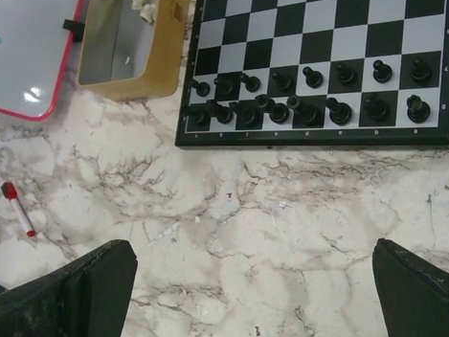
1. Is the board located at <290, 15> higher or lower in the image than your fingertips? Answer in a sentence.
In the image, the board located at <290, 15> appears higher than the fingertips.
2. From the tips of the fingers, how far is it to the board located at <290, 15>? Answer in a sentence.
From the fingertips, the distance to the board located at <290, 15> comes to 32.7 centimeters.
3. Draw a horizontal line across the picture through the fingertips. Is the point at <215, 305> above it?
No.
